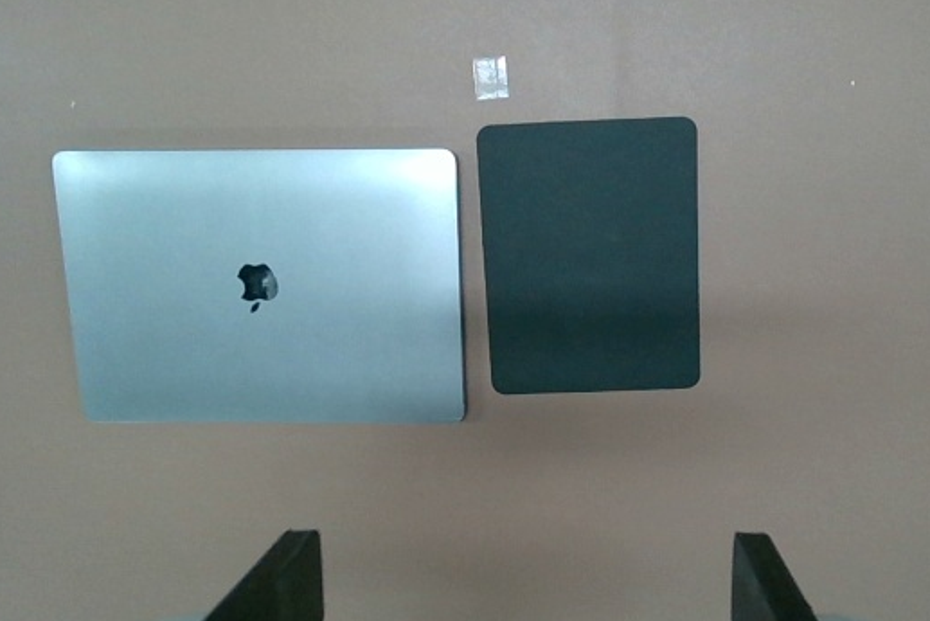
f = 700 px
If the silver laptop were dragged vertically to the bottom of the photo, would the bottom-right quarter contain it? no
Where would you grab the silver laptop, its left or right side, to pull it in toward the middle of the image? right
